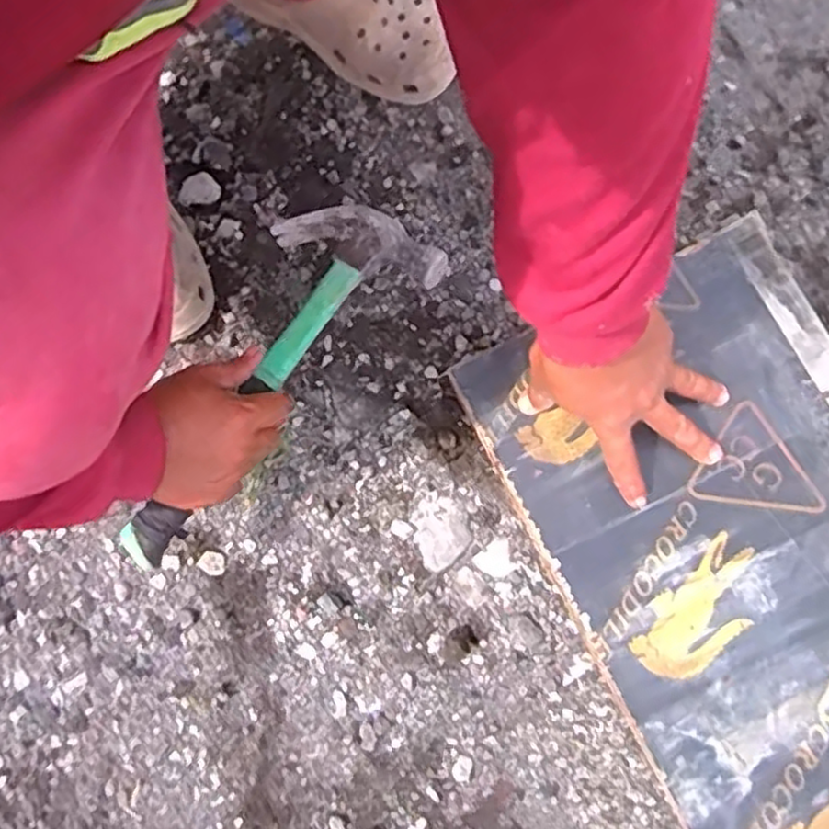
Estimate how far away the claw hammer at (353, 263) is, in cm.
54.6
